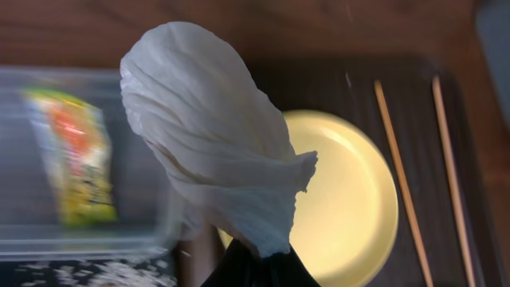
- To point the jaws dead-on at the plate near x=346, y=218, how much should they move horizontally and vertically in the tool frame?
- right 97 mm, then down 123 mm
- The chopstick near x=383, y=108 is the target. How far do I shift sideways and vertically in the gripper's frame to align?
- right 152 mm, then down 25 mm
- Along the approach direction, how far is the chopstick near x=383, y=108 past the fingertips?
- 225 mm
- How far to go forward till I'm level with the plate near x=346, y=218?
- 145 mm
